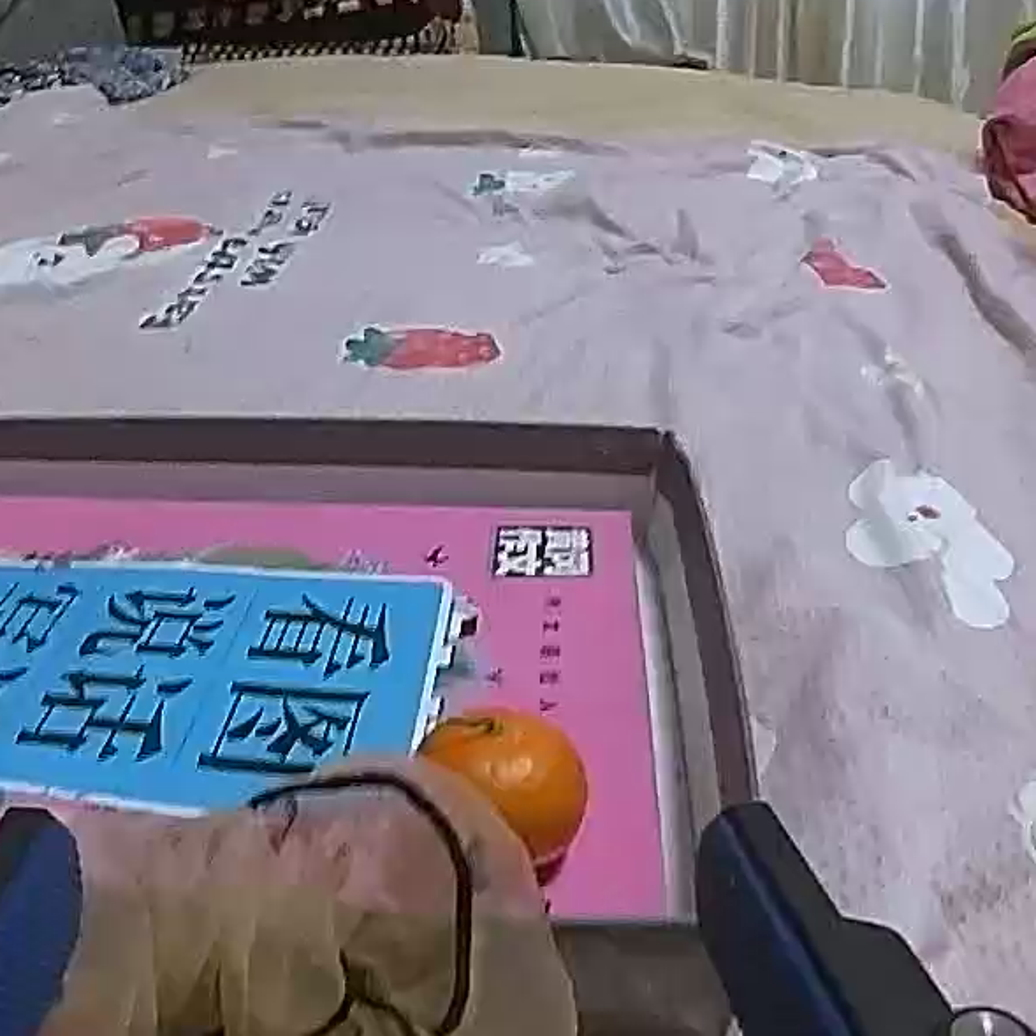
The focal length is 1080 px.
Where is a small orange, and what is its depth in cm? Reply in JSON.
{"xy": [518, 757], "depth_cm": 21.4}
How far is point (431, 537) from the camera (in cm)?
35.8
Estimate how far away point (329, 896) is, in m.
0.151
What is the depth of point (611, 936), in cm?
17.2
